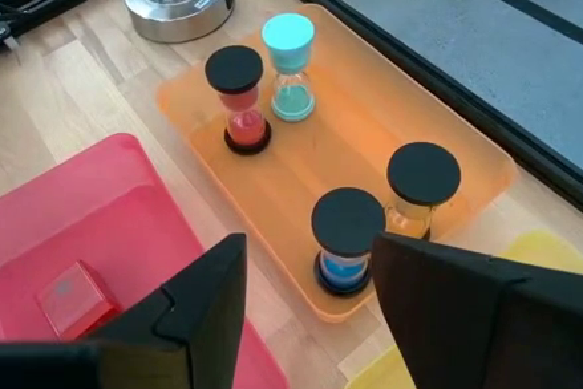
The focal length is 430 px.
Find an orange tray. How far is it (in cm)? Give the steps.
Location: (462, 141)
Edges: (238, 213), (411, 79)
Size in pixels = sqrt((411 - 238)**2 + (213 - 79)**2) = 219 px
Real size ~ 20.4 cm
Depth = focal length * real size / size in pixels = 430 * 20.4 / 219 = 40.1 cm
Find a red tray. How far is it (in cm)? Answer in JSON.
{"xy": [9, 247], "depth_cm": 37.8}
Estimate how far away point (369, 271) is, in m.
0.344
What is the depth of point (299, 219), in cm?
38.2
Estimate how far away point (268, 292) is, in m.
0.353
